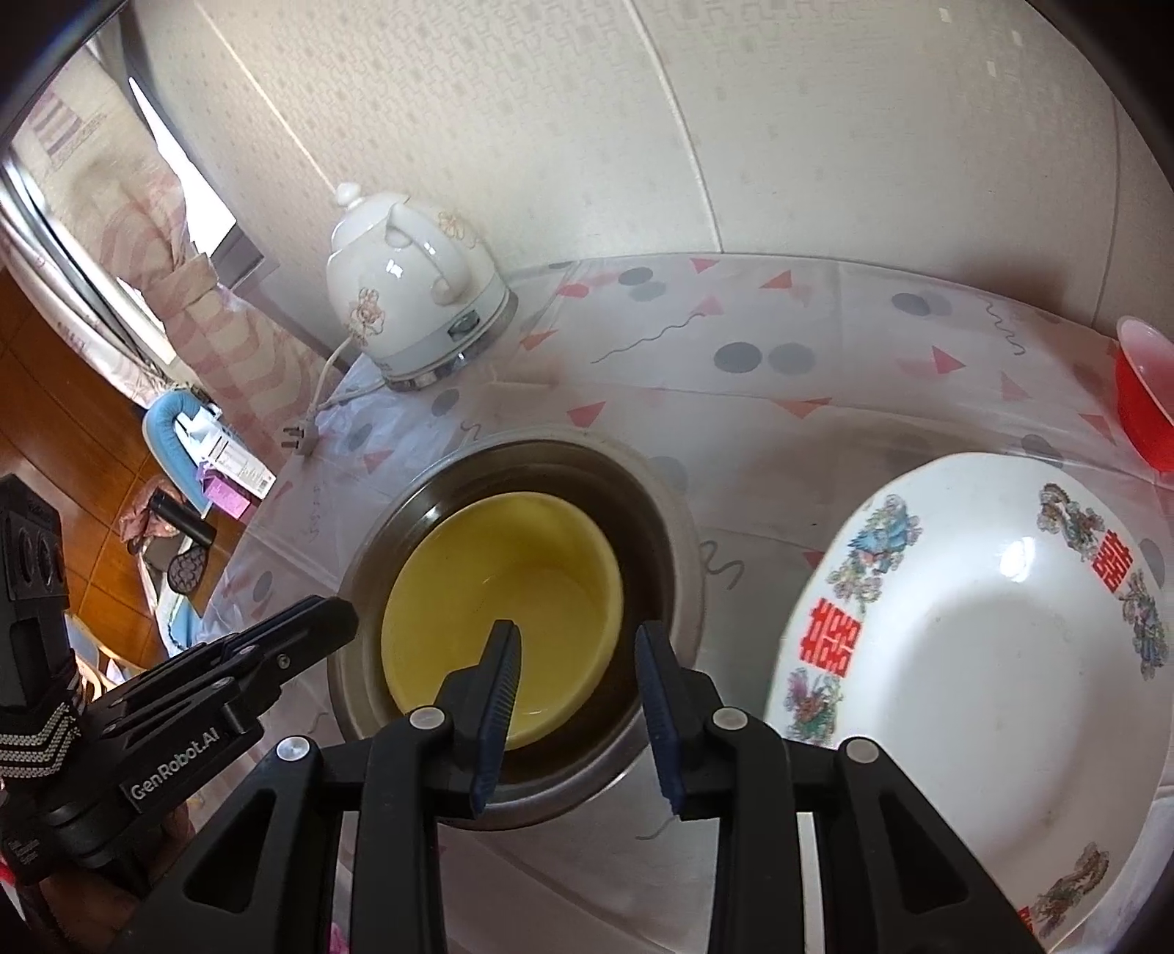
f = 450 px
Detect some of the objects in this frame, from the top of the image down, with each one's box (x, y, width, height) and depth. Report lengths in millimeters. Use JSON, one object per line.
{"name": "white electric kettle", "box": [327, 183, 190, 207], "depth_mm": 315}
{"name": "white power plug", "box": [281, 409, 39, 48], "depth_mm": 406}
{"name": "stainless steel bowl", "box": [328, 428, 375, 401], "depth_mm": 167}
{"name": "yellow bowl", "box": [382, 492, 240, 257], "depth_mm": 206}

